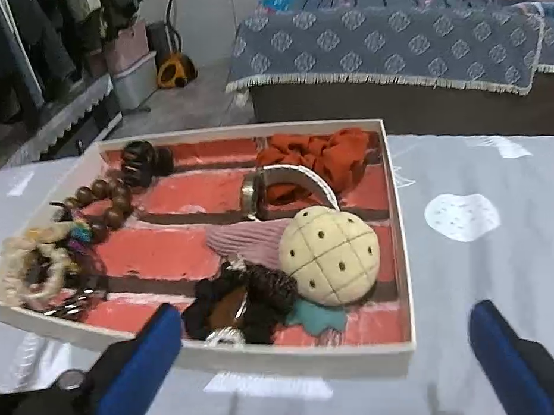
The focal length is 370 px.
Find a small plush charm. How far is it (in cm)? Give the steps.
Location: (327, 249)
Endpoints: (279, 244), (378, 270)
Apparent size = √((378 − 279)² + (270 − 244)²) = 102 px
True size ≈ 6.0 cm
Distance = focal length × true size ÷ apparent size = 370 × 6.0 ÷ 102 = 21.8 cm
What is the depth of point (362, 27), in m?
1.286
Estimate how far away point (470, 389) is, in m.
0.164
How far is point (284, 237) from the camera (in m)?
0.220
